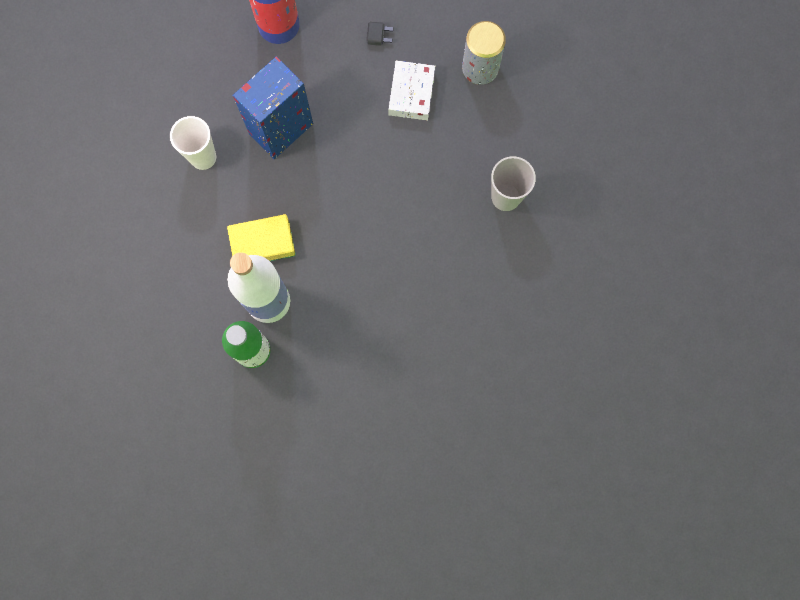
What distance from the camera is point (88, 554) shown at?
63.38 inches

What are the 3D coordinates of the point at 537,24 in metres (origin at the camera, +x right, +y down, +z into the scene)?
(0.250, -0.500, 1.781)

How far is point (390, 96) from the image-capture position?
175.6 cm

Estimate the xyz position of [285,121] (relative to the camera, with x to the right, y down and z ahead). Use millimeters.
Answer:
(-191, -297, 1633)

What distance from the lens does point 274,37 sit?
174.8 centimetres

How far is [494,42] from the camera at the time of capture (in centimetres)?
164.4

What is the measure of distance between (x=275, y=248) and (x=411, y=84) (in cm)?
37.8

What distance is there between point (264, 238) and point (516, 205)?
0.434m

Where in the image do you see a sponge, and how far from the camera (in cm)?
[263, 238], 166.8 cm

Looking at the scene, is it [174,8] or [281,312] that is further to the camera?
[174,8]

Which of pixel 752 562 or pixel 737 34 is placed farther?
pixel 737 34

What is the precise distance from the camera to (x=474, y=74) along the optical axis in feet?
5.640

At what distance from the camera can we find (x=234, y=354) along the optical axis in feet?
5.047

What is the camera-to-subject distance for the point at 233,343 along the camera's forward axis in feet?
4.912

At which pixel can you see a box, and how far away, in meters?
(274,107), 1.559 meters

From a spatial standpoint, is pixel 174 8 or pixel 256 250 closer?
pixel 256 250

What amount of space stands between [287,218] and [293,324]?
18.2 cm

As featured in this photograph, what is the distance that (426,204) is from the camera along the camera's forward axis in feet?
5.641

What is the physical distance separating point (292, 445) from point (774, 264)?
885 millimetres
